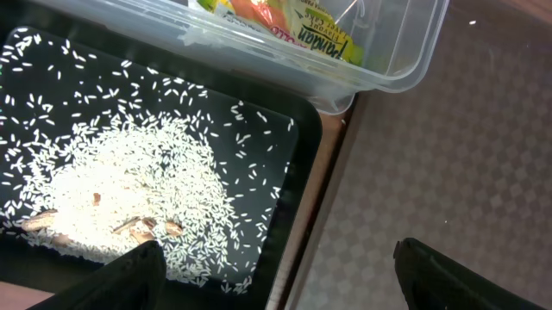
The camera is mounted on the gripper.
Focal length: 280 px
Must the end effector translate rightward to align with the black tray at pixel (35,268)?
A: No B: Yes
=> A
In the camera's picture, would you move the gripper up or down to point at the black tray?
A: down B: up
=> A
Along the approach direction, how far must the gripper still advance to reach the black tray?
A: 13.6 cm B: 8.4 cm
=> B
